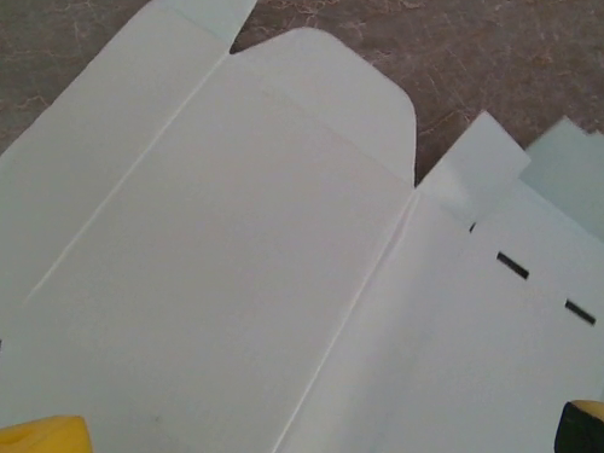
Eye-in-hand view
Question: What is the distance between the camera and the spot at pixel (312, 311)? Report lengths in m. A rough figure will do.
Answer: 0.20 metres

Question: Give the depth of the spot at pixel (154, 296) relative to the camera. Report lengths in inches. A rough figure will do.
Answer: 7 inches

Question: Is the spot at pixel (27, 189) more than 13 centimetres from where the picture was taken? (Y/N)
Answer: Y

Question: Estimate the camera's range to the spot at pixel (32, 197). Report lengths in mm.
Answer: 176 millimetres

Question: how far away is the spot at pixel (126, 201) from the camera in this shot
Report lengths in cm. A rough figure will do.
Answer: 19 centimetres

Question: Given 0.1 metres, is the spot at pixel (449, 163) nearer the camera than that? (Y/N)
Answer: N

